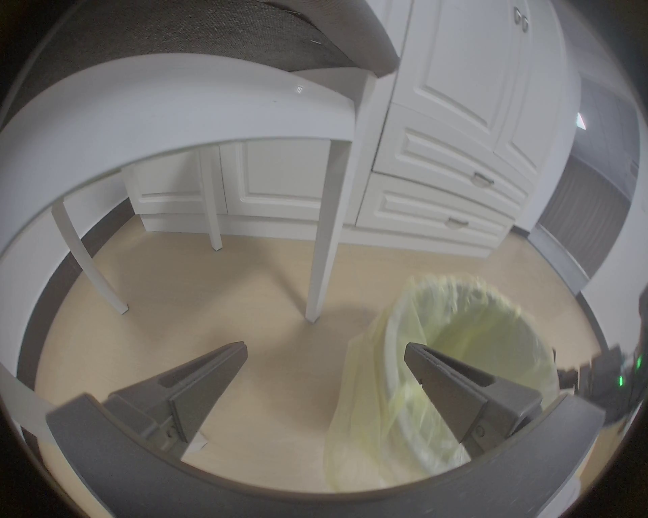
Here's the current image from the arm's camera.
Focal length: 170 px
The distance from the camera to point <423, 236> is 60.8cm.
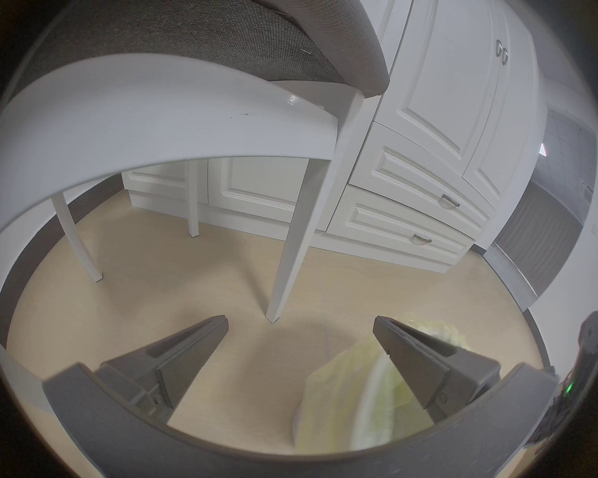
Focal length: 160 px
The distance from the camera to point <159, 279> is 32.6cm.
